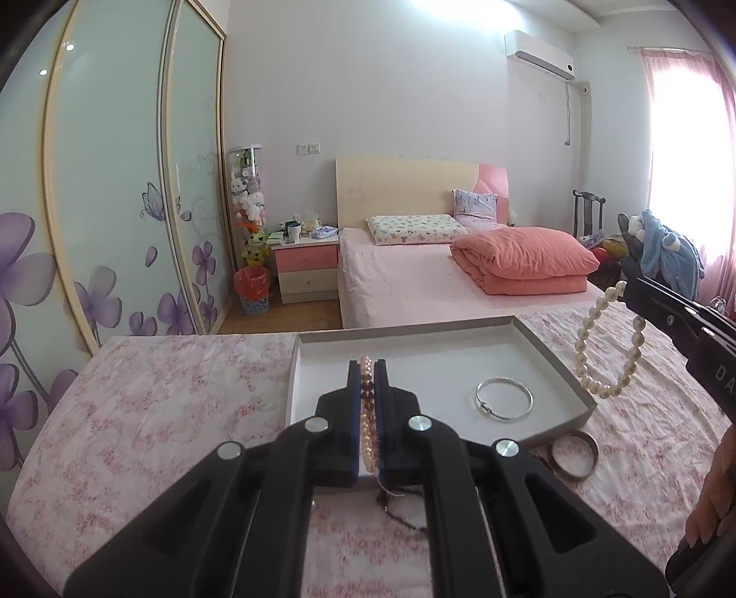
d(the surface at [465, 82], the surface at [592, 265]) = 180.4 cm
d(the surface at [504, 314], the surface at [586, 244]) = 156.7 cm
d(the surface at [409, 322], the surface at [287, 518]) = 98.5 cm
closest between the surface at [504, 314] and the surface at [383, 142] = the surface at [504, 314]
